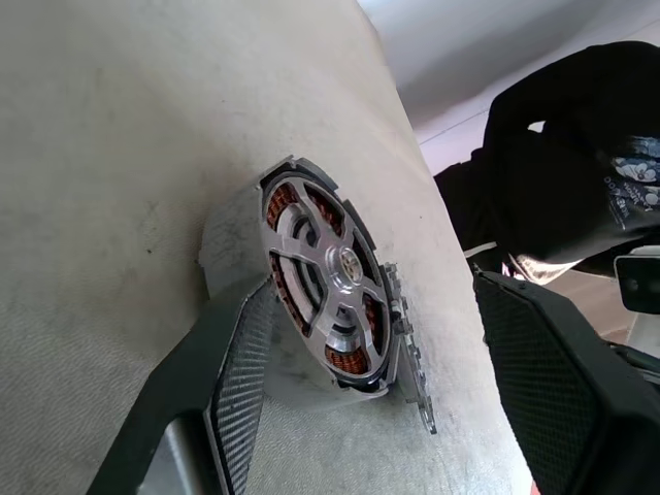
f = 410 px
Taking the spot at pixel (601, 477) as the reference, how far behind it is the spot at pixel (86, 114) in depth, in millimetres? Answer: 53 millimeters
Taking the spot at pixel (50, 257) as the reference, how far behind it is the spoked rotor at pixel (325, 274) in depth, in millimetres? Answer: 47 millimeters
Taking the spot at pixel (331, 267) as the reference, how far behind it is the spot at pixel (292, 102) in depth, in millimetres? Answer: 108 millimeters
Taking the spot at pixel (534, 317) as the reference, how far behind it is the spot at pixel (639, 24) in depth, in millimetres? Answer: 802 millimeters
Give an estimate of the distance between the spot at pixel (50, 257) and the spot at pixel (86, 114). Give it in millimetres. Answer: 47 millimeters
